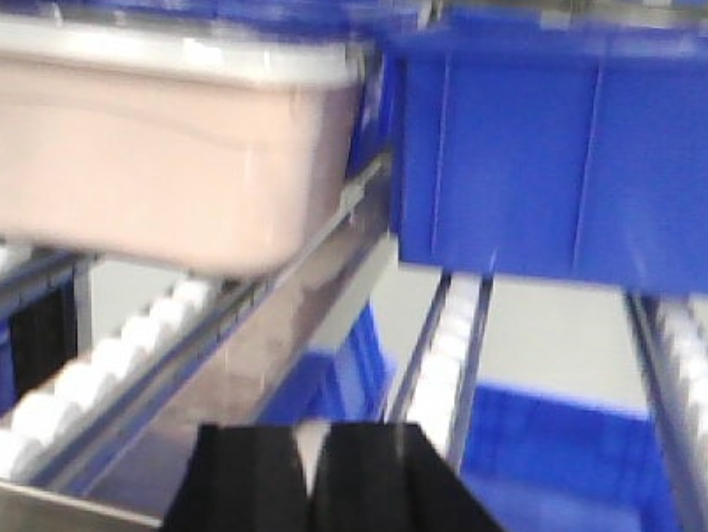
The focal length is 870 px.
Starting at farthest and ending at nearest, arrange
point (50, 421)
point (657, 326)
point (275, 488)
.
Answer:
point (657, 326), point (50, 421), point (275, 488)

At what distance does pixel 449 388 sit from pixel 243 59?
215mm

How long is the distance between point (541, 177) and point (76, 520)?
1.343ft

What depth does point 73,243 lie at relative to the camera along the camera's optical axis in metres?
0.579

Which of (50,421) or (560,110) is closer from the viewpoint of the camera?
(50,421)

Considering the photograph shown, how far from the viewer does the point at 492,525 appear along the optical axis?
95mm

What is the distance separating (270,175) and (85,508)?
0.282 m

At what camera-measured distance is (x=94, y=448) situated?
0.401 metres

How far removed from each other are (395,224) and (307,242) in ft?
0.301

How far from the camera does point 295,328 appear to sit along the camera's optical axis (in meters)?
0.459

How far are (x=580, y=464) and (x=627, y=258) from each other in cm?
75.8

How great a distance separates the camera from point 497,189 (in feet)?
2.026

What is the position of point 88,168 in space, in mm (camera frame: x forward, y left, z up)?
(551, 168, 62)

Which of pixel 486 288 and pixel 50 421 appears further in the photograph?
pixel 486 288

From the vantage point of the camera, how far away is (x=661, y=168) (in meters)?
0.592

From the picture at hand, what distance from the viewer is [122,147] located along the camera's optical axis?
1.774 feet

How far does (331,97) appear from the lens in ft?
1.812

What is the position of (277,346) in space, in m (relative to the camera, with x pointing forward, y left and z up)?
(0.437, 0.038, -0.040)

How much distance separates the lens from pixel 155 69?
500 millimetres

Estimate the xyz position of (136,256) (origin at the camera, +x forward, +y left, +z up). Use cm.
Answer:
(57.1, 14.3, 0.6)

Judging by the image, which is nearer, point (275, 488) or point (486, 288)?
point (275, 488)

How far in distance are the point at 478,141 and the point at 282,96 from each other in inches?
6.24

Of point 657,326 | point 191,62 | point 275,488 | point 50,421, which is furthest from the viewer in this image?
point 657,326
